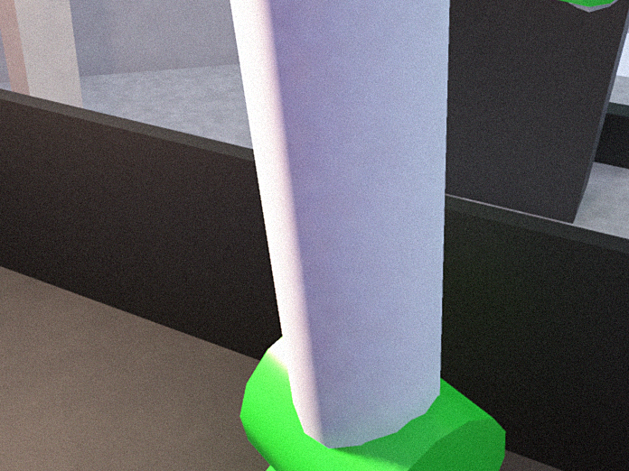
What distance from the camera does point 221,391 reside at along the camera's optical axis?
0.587 meters

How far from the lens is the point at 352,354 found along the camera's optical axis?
32.0 centimetres

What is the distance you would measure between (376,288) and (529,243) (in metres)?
0.198

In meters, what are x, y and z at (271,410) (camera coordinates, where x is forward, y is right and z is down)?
(0.400, -0.025, 0.100)

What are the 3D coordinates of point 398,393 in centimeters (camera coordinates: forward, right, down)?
(33.9, 4.0, 7.7)

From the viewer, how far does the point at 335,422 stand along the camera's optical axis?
35.3 cm

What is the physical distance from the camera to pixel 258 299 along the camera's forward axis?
0.590 m

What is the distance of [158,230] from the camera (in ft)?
1.994

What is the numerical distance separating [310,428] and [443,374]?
194 millimetres

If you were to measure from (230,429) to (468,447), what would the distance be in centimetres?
23.6

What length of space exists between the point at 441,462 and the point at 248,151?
287 mm

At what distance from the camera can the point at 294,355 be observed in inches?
13.62

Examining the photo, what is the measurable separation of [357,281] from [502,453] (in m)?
0.176

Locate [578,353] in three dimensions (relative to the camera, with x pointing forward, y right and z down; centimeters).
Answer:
(47.7, 18.0, 8.1)

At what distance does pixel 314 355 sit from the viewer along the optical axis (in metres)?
0.330

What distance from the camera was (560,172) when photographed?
237.8 cm

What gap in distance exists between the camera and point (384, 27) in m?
0.234
